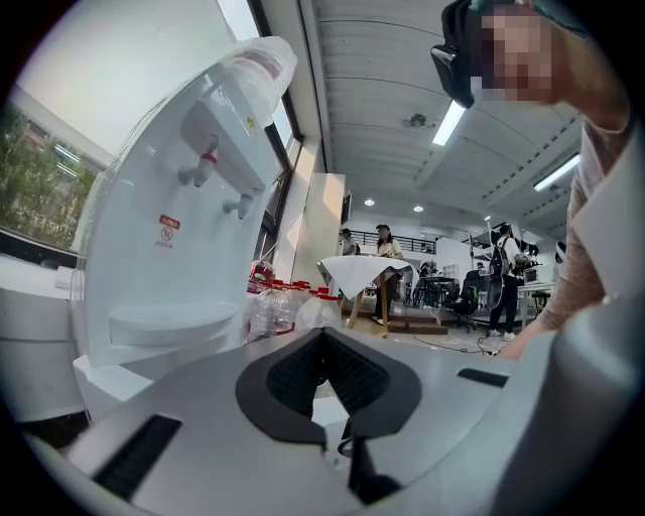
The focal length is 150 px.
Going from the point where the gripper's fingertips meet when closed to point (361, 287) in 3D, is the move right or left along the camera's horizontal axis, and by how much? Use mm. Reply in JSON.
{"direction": "right", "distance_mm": 196}

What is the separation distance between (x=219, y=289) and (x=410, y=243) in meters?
5.360

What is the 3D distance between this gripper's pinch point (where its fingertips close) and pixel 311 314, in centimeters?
68.6

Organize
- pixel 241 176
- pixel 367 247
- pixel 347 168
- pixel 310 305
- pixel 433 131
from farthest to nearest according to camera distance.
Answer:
1. pixel 367 247
2. pixel 347 168
3. pixel 433 131
4. pixel 310 305
5. pixel 241 176

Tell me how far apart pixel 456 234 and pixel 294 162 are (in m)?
5.473

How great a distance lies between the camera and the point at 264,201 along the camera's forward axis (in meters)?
0.360

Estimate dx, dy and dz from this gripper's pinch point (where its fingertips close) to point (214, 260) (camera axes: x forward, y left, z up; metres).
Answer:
(0.146, 0.213, 0.045)

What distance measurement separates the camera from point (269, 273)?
1183 mm

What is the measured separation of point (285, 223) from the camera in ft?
5.456

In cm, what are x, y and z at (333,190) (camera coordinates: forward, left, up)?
(168.7, -13.4, 76.4)

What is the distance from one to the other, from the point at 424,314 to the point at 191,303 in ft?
9.988

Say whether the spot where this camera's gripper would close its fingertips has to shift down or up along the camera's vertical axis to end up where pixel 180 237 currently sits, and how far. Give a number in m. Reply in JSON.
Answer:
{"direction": "up", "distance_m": 0.083}

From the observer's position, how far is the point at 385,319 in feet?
3.334

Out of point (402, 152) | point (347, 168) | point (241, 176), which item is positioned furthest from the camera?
point (347, 168)

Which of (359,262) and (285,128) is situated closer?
(359,262)

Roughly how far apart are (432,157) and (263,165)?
10.137 ft

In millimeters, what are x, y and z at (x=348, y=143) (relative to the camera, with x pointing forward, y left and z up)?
(2282, -465, 1973)

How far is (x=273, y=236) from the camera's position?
1.643 meters

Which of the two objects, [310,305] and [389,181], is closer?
[310,305]

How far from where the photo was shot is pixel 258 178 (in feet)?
1.022

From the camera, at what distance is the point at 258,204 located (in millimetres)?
344

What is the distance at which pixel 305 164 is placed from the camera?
1813 millimetres

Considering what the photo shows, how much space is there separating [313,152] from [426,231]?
13.927 ft

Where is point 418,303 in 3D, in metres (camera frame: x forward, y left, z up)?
(3.215, -2.338, -1.145)

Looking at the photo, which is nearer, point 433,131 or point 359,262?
point 359,262

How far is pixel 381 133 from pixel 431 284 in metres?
3.470

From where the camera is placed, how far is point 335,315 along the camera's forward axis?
80.0 cm
